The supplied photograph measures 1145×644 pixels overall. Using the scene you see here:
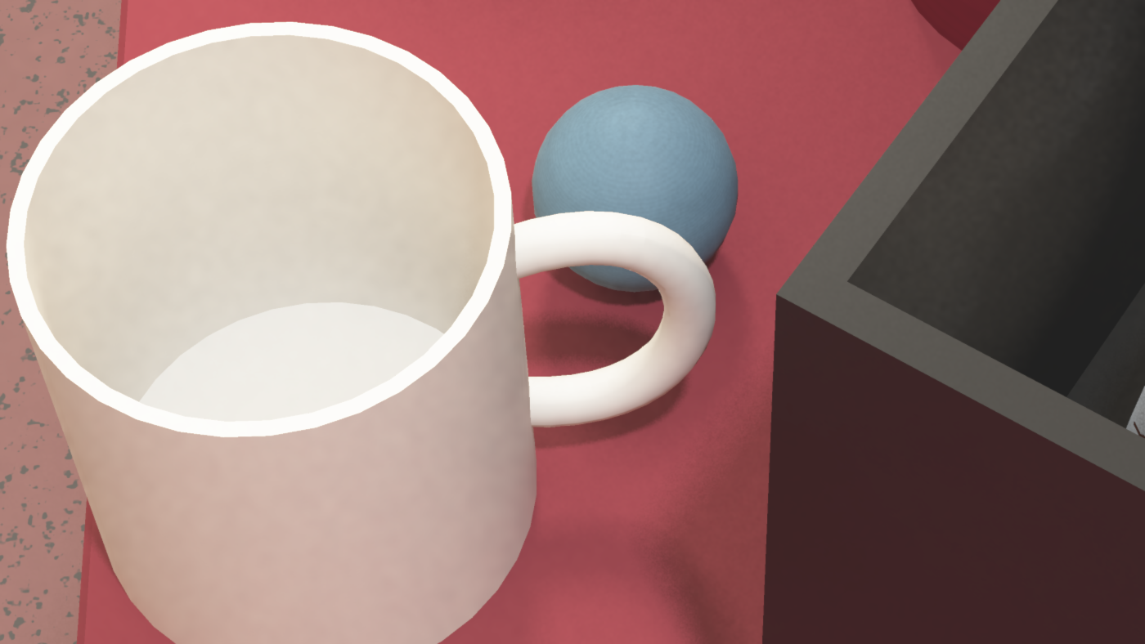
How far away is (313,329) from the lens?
60.1 cm

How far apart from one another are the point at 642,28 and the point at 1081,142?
0.582 feet

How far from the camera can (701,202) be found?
58.0cm

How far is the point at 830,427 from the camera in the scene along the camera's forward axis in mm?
422

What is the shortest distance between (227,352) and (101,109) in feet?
0.286

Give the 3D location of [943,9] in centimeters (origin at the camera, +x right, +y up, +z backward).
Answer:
(8.2, 6.9, -63.5)

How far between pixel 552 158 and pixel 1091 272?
11.2 cm

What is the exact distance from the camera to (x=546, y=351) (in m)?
0.601

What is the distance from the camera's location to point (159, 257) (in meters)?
0.570

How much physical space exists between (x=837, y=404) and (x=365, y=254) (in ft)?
0.628

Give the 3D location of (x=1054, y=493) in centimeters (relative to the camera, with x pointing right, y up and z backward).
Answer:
(6.7, -2.4, -39.8)

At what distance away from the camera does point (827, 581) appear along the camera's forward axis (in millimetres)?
461

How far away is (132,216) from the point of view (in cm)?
55.4

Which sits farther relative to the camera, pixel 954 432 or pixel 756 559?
pixel 756 559

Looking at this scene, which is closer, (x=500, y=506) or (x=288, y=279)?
(x=500, y=506)

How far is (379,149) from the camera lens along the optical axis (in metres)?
0.553

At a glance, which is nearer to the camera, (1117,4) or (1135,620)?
(1135,620)
